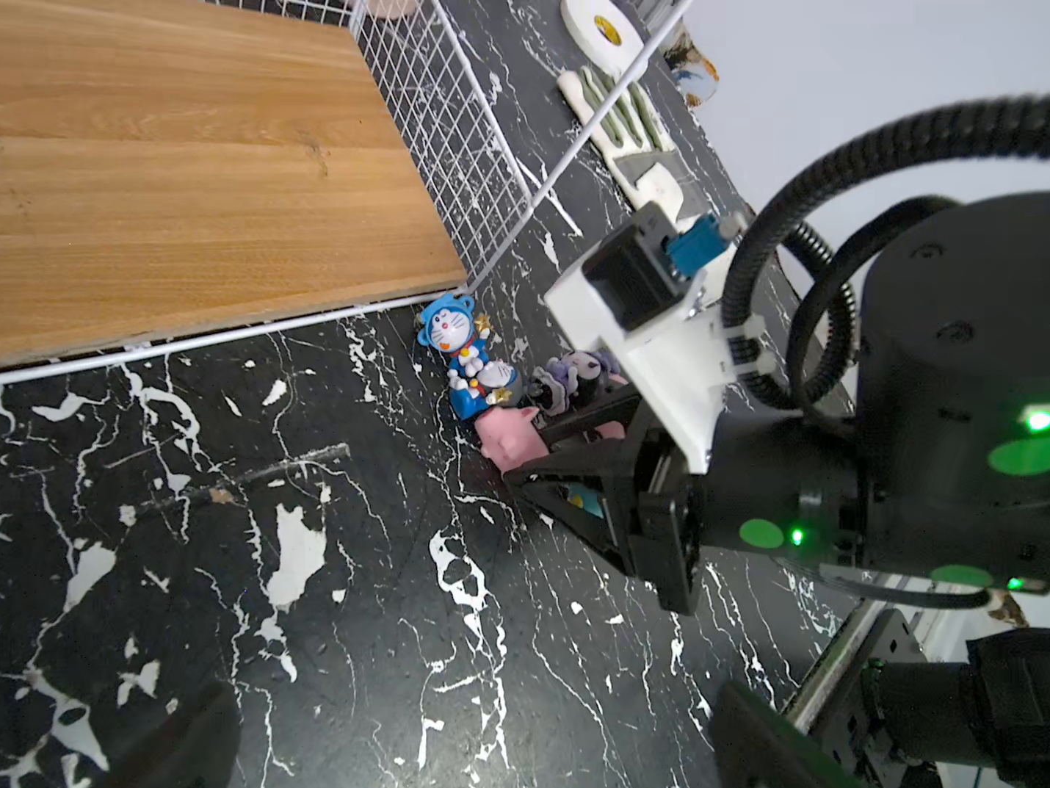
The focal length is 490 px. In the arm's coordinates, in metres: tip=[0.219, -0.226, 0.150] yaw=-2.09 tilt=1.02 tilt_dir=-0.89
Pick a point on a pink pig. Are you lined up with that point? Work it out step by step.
Pink pig: at (513, 445)
Going straight down, the gripper lands at: (302, 695)
Offset right in the picture ≈ 0.086 m
Offset up in the picture ≈ 0.113 m
Picture right, in the arm's axes = (cos(yaw), sin(yaw)) = (cos(-2.09), sin(-2.09)) = (-0.496, -0.868)
Picture up, in the arm's axes = (-sin(yaw), cos(yaw)) = (0.868, -0.496)
Move = offset right · picture right + offset up · picture up = 0.086 · (-0.496, -0.868) + 0.113 · (0.868, -0.496) = (0.055, -0.131) m
New position = tip + move = (0.219, -0.226) + (0.055, -0.131) = (0.274, -0.357) m
Distance to move = √(0.055² + (-0.131)²) = 0.142 m
Lined up (within 0.02 m)? 0.142 ≥ 0.02, so no
